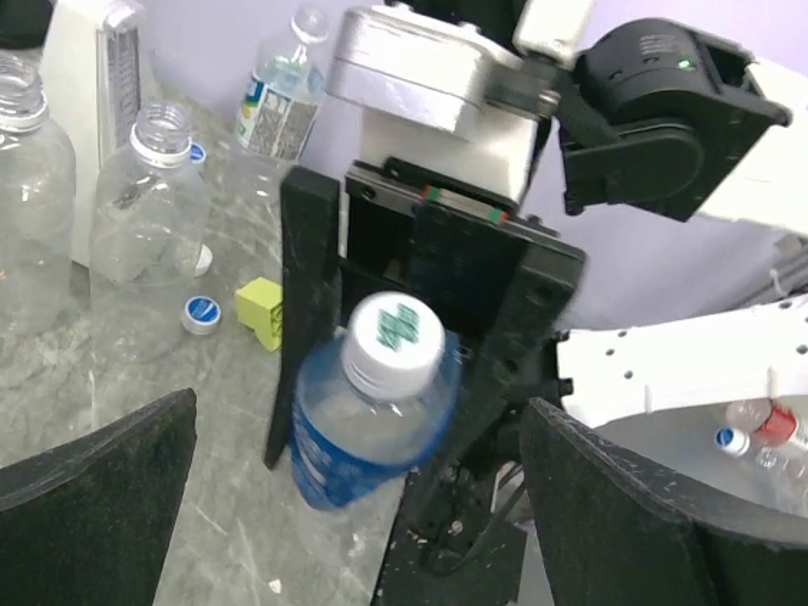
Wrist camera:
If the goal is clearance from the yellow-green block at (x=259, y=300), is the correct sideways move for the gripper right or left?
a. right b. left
a.
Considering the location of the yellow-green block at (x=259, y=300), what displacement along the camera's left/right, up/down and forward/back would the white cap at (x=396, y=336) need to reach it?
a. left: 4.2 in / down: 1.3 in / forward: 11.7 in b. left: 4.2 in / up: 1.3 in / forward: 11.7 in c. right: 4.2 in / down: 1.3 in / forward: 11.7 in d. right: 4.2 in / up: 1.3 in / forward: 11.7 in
b.
